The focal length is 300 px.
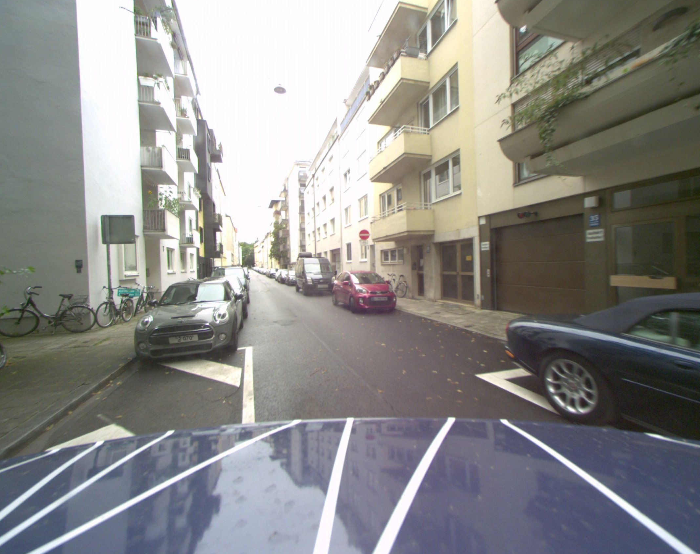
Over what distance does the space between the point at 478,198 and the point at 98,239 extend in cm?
1118

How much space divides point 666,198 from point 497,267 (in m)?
3.76

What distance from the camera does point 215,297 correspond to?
7.35 m

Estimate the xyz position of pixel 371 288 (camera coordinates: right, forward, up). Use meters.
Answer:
(0.80, 10.77, -0.38)

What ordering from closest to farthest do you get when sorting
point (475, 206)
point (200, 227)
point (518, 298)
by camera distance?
1. point (518, 298)
2. point (475, 206)
3. point (200, 227)

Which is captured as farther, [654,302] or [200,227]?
[200,227]

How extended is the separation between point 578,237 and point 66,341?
40.1 feet

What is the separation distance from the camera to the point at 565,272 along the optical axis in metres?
6.87

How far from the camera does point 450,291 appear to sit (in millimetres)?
11182

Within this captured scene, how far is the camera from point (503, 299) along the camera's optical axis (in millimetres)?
8652

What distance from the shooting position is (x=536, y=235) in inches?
296

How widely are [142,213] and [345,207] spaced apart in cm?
1416

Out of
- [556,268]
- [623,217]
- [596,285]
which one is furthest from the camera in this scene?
[556,268]

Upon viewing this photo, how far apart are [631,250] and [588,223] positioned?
0.93 meters

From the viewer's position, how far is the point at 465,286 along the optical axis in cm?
1030

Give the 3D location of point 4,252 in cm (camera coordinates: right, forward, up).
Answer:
(-830, 722, 60)

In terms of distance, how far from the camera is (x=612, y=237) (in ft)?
18.8

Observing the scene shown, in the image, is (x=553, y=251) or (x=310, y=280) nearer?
(x=553, y=251)

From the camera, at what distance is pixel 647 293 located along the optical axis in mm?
5232

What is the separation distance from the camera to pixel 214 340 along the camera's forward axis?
532cm

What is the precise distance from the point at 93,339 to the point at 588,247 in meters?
11.7

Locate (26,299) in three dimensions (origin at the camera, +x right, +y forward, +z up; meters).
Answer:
(-7.41, 6.92, -0.51)

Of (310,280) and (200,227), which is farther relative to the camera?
(200,227)
